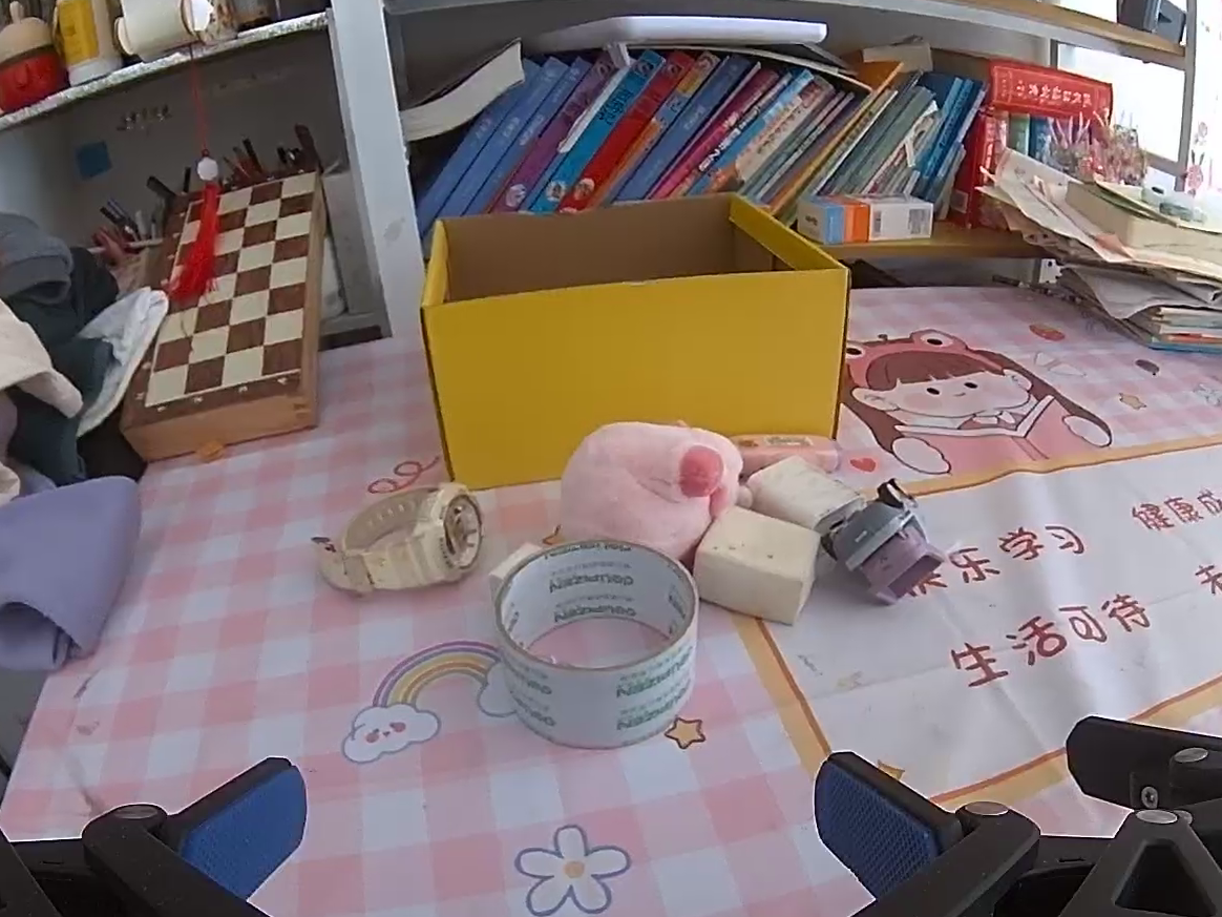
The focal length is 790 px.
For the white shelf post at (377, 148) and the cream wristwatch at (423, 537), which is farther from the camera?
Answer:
The white shelf post.
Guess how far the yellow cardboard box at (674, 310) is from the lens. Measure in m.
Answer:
0.405 m.
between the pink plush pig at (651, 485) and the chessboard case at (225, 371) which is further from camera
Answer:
The chessboard case.
